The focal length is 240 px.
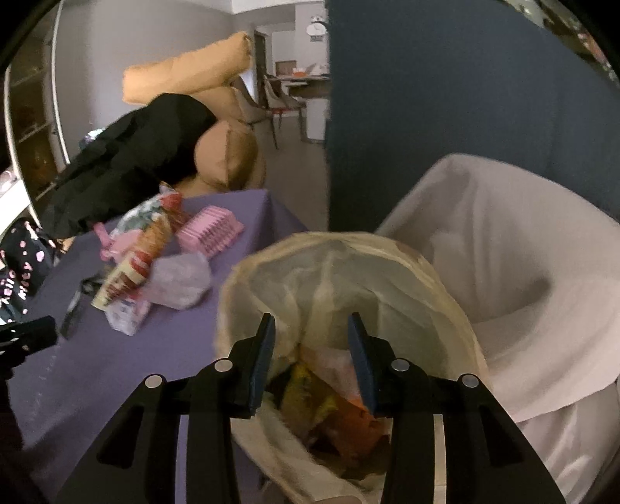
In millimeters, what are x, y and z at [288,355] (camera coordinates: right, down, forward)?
(-25, 104, 248)

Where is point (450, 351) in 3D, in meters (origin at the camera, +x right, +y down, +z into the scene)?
(0.115, 0.075, 0.163)

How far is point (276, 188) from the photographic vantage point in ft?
5.905

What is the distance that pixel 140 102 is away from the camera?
71.3 cm

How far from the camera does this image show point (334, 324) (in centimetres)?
27.0

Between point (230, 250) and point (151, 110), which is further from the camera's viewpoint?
point (151, 110)

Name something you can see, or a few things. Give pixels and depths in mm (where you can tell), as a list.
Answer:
- yellowish plastic trash bag (348,263): 266 mm
- white-draped chair (523,252)
- dark blue panel (426,116): 243 mm

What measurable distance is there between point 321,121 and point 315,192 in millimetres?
1234

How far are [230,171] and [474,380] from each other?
0.525 m

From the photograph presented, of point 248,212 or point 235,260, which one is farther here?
point 248,212

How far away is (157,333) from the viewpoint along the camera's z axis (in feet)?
0.656

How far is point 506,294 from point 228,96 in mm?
1055

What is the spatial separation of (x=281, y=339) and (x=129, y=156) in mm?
692

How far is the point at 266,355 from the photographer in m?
0.093

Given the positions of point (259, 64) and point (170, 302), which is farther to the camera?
point (259, 64)

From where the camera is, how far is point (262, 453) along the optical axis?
4.68 inches

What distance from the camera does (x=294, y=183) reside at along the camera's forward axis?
6.019ft

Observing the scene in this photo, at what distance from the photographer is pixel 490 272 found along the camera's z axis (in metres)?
0.146
